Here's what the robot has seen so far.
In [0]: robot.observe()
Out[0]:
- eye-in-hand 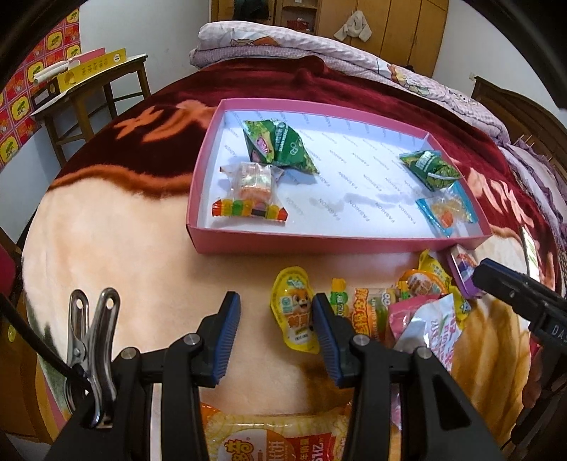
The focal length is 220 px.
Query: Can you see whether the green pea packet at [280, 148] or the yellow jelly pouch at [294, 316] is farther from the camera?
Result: green pea packet
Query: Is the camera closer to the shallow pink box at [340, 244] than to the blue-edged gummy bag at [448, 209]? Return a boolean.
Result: true
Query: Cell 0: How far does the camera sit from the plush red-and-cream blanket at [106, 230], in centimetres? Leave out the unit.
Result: 14.3
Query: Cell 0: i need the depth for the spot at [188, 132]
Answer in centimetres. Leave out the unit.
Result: 21.0
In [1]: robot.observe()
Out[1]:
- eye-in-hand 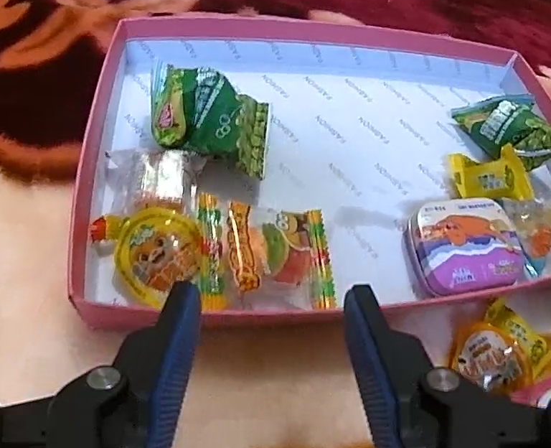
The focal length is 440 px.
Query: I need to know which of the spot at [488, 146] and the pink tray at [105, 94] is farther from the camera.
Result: spot at [488, 146]
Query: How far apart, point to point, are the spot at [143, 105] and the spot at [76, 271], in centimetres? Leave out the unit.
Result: 11.7
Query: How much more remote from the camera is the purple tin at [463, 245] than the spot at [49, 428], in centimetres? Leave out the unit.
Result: 12.7
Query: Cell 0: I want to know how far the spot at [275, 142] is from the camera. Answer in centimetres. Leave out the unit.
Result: 15.8
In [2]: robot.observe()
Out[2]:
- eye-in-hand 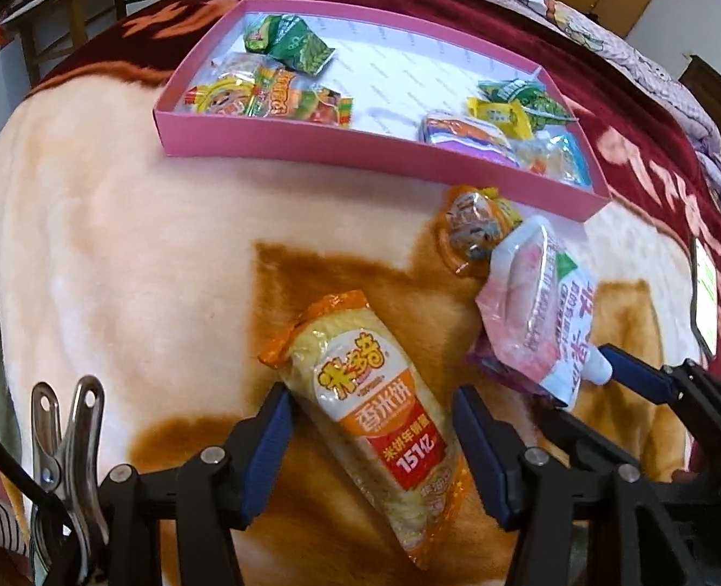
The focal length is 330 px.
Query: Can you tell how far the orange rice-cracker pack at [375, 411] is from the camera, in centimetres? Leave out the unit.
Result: 9.9
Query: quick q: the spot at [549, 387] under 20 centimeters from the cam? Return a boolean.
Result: true
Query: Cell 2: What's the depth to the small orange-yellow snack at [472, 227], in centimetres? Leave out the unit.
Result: 15.0
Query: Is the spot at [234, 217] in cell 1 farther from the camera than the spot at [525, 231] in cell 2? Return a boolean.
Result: true
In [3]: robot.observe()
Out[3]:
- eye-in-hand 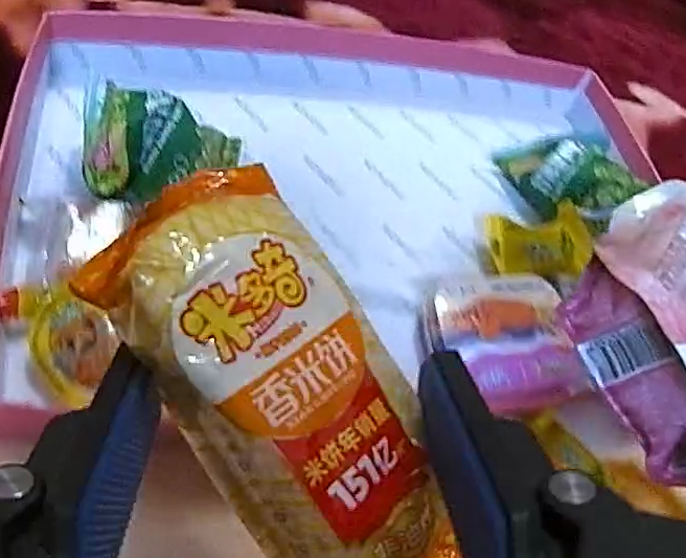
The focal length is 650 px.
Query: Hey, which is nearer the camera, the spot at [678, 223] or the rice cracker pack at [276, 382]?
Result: rice cracker pack at [276, 382]
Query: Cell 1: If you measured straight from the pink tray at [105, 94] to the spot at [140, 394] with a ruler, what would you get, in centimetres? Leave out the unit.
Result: 16.7
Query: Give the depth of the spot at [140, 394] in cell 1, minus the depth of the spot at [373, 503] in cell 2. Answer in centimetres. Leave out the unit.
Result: -2.3
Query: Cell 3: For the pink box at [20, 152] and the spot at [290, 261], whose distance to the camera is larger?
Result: pink box at [20, 152]
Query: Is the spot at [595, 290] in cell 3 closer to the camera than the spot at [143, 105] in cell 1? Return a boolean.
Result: true
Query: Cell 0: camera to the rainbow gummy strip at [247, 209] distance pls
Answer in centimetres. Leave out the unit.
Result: 14.6
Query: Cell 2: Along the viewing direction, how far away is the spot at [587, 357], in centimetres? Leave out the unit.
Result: 12.5
